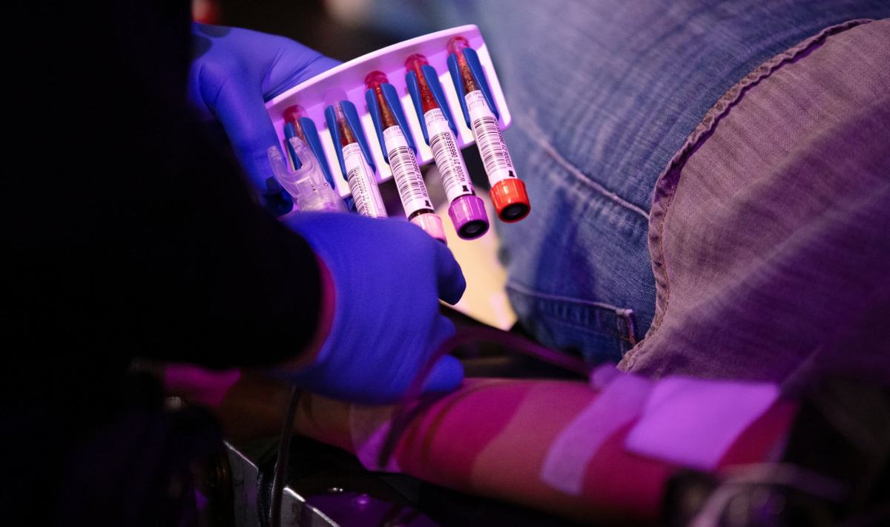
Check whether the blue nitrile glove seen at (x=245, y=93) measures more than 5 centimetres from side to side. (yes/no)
Yes.
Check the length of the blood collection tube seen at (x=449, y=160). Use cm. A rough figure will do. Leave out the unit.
9
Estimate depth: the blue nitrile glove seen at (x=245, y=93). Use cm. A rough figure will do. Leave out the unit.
35
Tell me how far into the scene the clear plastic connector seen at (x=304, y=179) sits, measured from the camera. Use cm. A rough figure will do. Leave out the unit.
33
